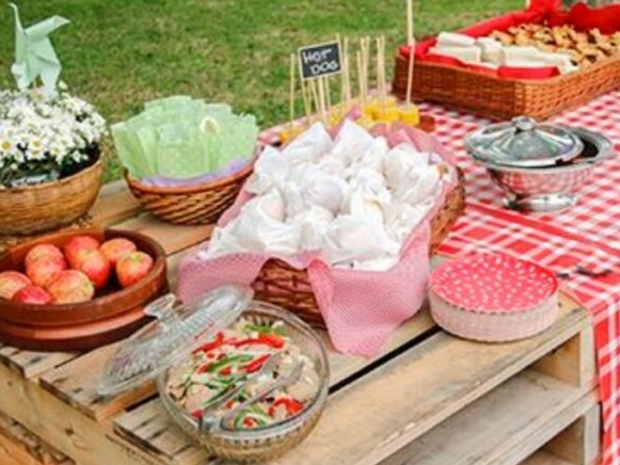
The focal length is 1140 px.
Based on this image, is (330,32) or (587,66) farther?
(330,32)

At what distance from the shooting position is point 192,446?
2.20 metres

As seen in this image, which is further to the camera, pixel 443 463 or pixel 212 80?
pixel 212 80

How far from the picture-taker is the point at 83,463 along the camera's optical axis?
8.16ft

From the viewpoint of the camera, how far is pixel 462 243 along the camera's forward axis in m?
2.97

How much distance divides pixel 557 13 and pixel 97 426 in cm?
276

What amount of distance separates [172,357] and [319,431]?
32 cm

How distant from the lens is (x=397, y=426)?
7.28 feet

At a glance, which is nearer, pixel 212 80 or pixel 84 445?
pixel 84 445

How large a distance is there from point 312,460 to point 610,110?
219 cm

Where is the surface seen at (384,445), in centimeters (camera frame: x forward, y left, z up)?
(218, -14, -41)

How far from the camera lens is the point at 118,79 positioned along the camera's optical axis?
6847 millimetres

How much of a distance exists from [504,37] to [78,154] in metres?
1.82

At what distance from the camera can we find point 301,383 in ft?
7.36

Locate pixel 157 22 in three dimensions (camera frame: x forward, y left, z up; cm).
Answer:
(813, 108, 149)

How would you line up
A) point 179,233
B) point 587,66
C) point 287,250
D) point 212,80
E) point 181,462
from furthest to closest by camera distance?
point 212,80 > point 587,66 > point 179,233 > point 287,250 > point 181,462

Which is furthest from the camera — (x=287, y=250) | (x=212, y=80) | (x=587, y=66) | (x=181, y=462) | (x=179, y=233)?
(x=212, y=80)

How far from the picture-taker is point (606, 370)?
2.66 meters

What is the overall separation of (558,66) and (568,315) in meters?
1.47

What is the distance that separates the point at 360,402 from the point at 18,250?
0.96 m

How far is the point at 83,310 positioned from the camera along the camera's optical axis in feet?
8.25

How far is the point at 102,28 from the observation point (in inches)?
316

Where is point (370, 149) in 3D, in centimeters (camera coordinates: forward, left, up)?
(297, -16, 22)
